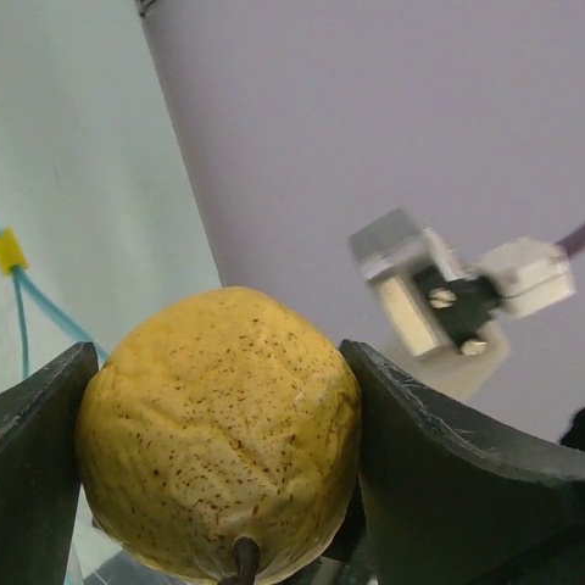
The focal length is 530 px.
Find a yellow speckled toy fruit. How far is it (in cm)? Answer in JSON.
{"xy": [216, 451], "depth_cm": 10.0}
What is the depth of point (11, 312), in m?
0.48
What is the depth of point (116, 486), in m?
0.10
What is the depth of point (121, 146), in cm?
66.1
